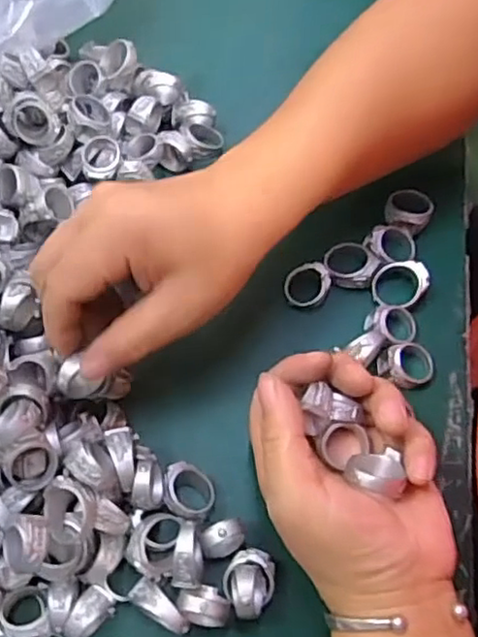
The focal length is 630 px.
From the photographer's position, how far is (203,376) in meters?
0.35

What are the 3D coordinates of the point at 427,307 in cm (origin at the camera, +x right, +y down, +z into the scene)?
(10.3, -0.4, 37.3)

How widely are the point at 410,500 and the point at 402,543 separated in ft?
0.08

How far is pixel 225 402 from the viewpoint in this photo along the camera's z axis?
34.4cm

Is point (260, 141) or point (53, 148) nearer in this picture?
point (260, 141)

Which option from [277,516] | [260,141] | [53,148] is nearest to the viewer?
[277,516]

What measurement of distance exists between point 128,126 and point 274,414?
22.1 cm

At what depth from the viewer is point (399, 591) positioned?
0.828 ft

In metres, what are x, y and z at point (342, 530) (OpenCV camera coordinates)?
(0.039, 0.084, 0.247)

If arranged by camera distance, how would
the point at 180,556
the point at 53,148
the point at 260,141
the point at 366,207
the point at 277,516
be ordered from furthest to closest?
the point at 366,207
the point at 53,148
the point at 260,141
the point at 180,556
the point at 277,516

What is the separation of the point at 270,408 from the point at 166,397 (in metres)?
0.09

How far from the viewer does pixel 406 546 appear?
0.848 ft

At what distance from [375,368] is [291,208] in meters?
0.10

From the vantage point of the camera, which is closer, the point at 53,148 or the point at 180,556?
the point at 180,556

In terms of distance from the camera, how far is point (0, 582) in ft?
0.89

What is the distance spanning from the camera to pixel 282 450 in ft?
0.84

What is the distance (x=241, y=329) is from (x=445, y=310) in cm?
11.4

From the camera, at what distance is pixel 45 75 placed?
367 mm

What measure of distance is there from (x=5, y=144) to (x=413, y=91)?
225 mm

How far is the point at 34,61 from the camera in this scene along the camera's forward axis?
365mm

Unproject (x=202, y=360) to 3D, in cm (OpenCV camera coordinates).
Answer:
(-2.2, 2.5, 35.1)

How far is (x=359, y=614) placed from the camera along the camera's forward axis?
0.25 metres
